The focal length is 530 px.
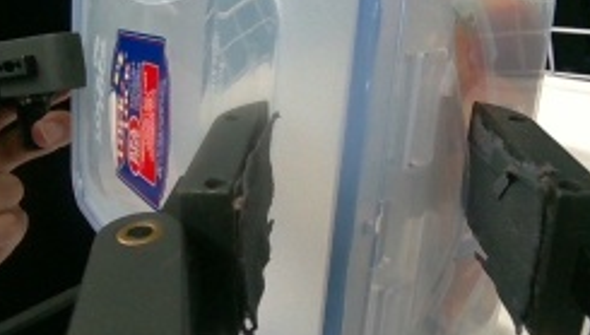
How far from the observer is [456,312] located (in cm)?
13.1

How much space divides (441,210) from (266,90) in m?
0.044

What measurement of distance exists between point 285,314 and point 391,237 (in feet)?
0.092

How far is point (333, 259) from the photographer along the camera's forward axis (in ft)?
0.297

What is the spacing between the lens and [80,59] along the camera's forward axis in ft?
0.714

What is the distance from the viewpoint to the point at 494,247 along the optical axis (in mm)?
90

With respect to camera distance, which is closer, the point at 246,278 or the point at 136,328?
the point at 136,328

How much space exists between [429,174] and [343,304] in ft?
0.090

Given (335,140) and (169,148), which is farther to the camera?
(169,148)

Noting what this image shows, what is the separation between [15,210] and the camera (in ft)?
0.942

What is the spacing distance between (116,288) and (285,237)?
0.162 ft

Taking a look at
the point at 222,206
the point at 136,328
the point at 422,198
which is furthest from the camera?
the point at 422,198

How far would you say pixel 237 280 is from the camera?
0.077 meters

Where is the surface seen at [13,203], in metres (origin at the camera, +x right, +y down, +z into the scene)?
(-0.147, 0.018, 0.281)

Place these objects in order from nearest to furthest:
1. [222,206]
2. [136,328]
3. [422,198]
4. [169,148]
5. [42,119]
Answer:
[136,328] → [222,206] → [422,198] → [169,148] → [42,119]

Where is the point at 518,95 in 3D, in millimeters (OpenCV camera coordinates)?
(56, -18, 126)

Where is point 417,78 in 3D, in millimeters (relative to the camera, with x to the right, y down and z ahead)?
(20, -15, 84)

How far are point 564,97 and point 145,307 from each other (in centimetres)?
25.3

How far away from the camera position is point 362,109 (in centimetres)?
8.2

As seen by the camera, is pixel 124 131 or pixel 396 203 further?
pixel 124 131

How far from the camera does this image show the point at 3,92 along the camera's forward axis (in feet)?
0.733

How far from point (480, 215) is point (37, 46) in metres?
0.190

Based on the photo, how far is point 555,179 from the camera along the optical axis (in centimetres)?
7.3
